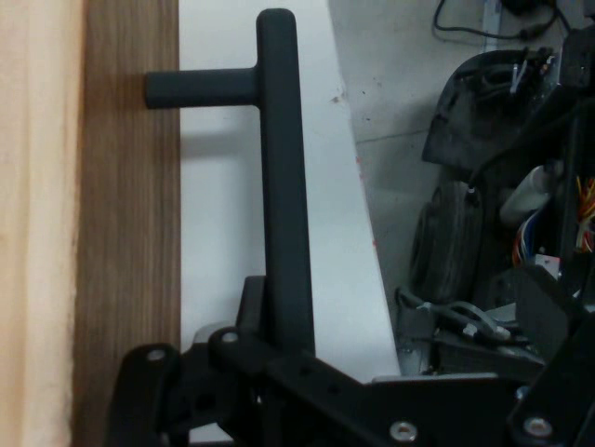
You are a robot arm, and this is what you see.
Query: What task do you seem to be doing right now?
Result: I seem to be gripping a black bar handle, probably to pull something open.
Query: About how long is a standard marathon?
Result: A standard marathon is about 42.2 kilometres long.
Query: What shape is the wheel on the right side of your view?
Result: Round
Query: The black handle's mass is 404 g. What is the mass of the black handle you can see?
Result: 404 g
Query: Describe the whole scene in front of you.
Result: A black bar handle sticks out from a wood-grain panel, with my dark gripper around its near end. A white surface lies behind the handle, and pale wood runs along the left edge. On the right, dark machinery with a wheel, cables and colourful wires sits on a grey floor.
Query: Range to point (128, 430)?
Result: 4.0 inches.
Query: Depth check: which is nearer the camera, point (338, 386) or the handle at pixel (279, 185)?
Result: Point (338, 386).
